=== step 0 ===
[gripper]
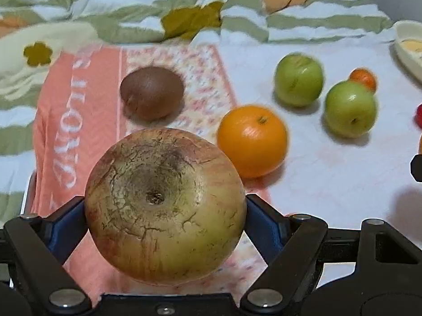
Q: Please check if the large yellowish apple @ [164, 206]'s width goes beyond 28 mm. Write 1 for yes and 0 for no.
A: 1
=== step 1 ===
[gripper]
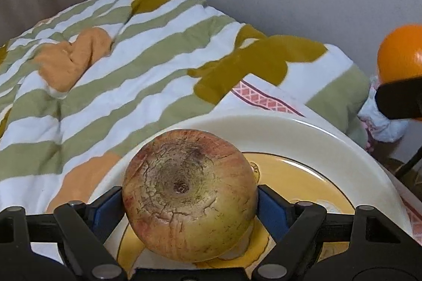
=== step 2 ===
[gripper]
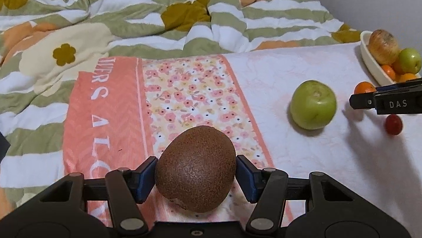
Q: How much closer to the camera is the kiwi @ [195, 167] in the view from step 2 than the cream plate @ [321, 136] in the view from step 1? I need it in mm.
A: 48 mm.
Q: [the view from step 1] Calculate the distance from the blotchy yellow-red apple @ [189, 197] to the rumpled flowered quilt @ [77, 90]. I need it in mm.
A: 560 mm.
